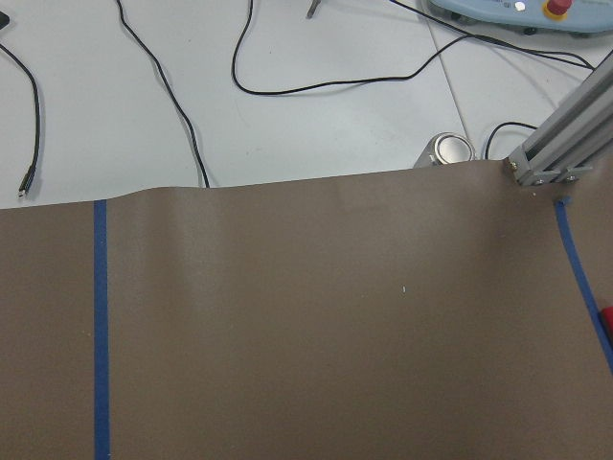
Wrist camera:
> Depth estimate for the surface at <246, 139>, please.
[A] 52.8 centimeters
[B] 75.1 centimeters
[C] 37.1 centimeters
A
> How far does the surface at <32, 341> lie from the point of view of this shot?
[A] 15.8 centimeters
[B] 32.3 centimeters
B
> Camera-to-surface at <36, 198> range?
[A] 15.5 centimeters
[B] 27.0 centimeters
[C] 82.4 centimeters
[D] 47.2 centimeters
D
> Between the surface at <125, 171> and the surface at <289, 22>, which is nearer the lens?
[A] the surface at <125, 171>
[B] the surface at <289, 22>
A
